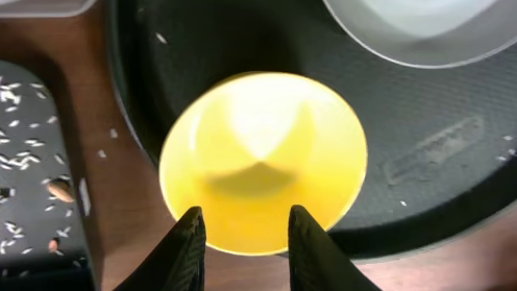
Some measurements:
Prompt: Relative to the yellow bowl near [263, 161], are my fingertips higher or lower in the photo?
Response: The fingertips are lower in the photo.

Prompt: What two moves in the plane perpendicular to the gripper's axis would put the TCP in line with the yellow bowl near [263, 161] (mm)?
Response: The alignment correction needed for the yellow bowl near [263, 161] in the gripper frame is 10 mm to the right and 70 mm down.

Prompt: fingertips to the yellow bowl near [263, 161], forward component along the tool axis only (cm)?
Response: Moving straight along its axis, the tool tip reaches the level of the yellow bowl near [263, 161] after 12.8 cm.

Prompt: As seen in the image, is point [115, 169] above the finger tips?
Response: Yes.

